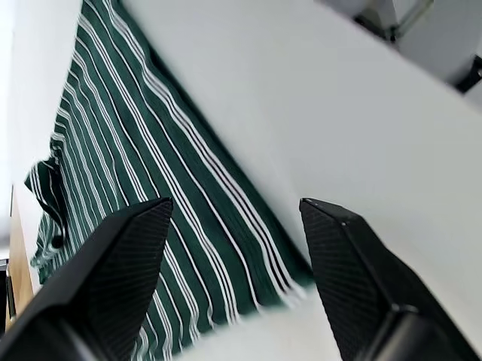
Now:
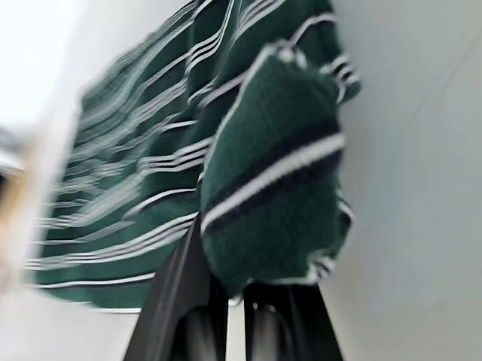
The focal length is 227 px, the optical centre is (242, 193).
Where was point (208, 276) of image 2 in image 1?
on the gripper
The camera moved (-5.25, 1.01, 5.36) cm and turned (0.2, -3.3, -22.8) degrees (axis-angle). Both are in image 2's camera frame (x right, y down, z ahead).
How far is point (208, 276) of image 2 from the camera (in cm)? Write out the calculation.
In image 1: it moves with the camera, so can't triangulate
Estimated depth ≈ 5.7 cm
